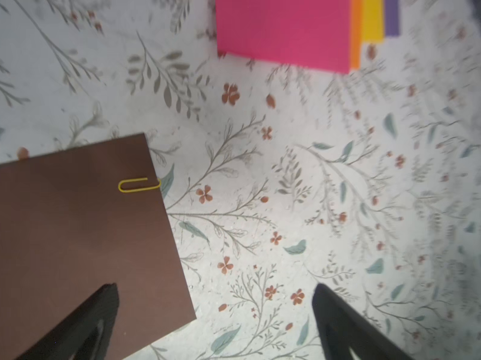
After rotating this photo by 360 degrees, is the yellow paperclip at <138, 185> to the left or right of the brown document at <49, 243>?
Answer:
right
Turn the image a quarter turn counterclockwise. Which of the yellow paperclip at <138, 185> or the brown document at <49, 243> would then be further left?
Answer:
the yellow paperclip
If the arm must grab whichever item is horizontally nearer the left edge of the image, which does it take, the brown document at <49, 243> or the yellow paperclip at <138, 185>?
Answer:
the brown document
